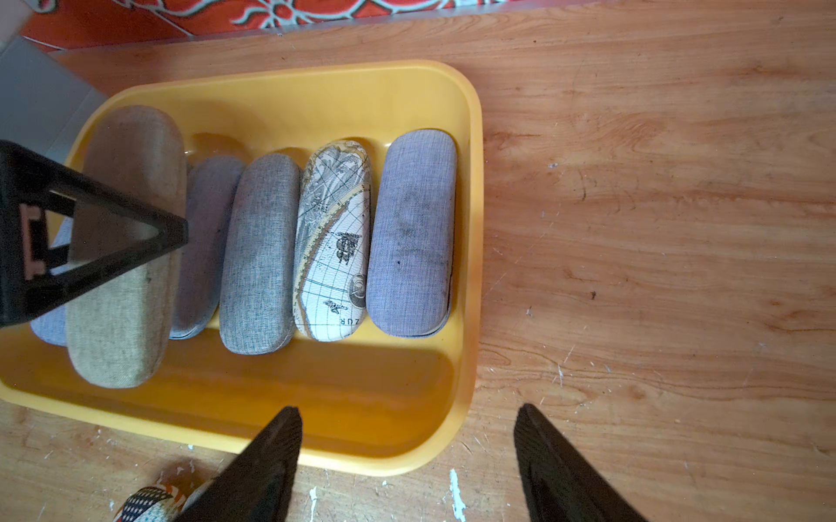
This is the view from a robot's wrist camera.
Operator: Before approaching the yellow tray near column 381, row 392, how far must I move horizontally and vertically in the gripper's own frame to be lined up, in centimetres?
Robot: Shift 2.3 centimetres to the left and 9.8 centimetres down.
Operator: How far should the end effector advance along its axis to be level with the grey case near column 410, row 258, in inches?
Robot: 4.9 inches.
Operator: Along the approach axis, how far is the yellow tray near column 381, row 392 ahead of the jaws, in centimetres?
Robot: About 9.3 centimetres along the axis.
